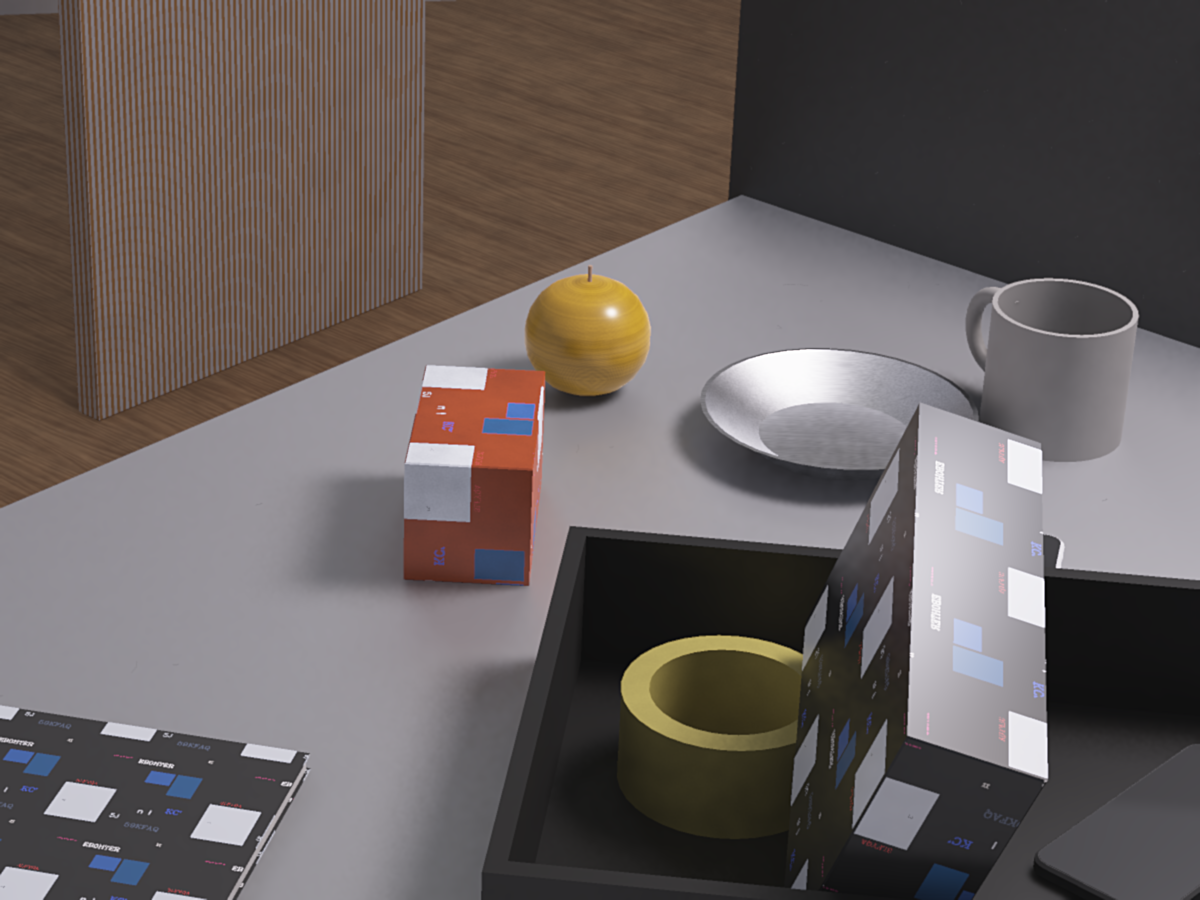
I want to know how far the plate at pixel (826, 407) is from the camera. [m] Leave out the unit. 1.69
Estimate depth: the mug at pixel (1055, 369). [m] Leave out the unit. 1.62
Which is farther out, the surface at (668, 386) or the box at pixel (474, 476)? surface at (668, 386)
